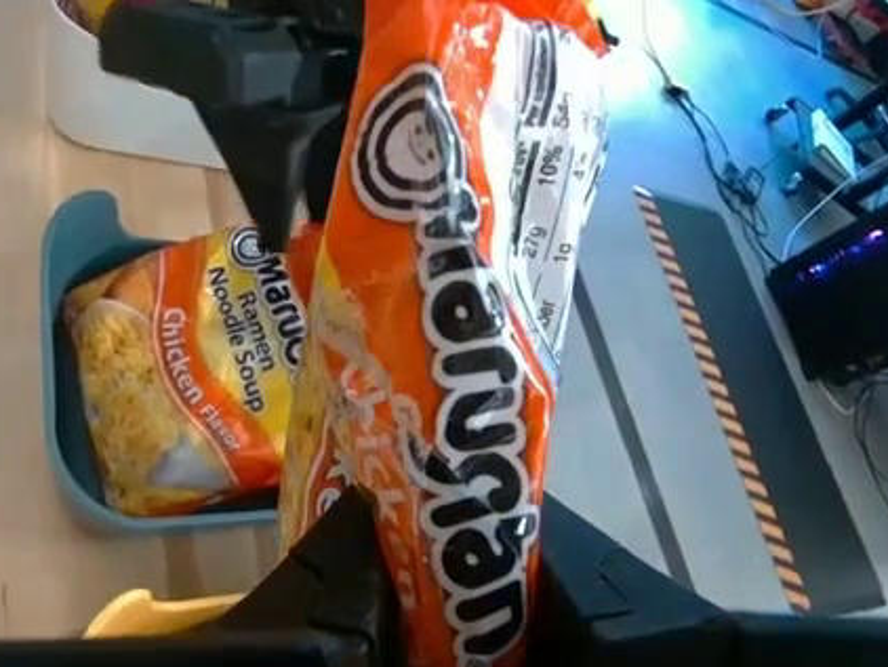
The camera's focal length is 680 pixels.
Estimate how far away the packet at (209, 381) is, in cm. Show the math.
Actual span ≈ 11.4 cm
Edges: (177, 244), (236, 493)
Span in the image = √((236 − 177)² + (493 − 244)²) = 256 px
Distance = focal length × actual span ÷ span in the image = 680 × 11.4 ÷ 256 = 30.3 cm
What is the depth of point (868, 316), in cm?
229.4
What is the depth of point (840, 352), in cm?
235.4
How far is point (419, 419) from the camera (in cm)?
7.2
